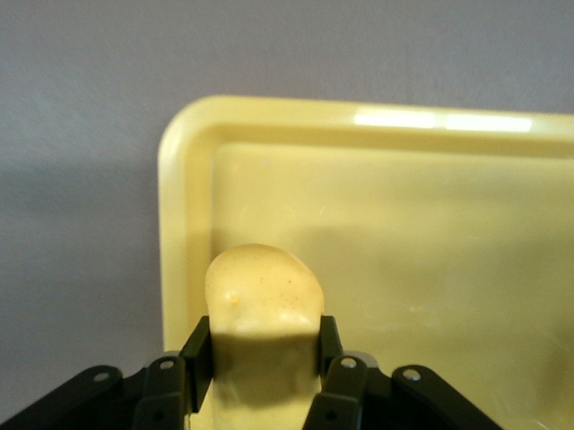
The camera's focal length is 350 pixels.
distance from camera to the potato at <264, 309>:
133 mm
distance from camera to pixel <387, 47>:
210 mm
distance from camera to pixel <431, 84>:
214 mm
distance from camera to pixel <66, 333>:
240 mm
